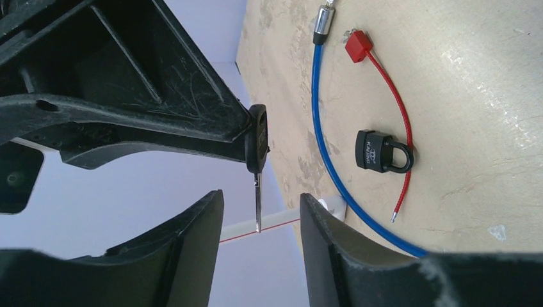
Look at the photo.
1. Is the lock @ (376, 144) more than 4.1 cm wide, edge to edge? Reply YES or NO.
YES
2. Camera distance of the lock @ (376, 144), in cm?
37.5 cm
